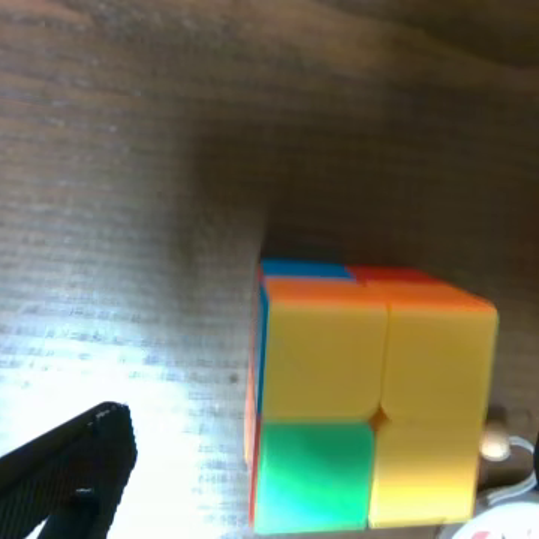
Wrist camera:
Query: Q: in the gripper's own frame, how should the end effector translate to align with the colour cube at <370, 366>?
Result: right: 9 mm and up: 13 mm
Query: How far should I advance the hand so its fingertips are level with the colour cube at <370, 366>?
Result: 9 mm
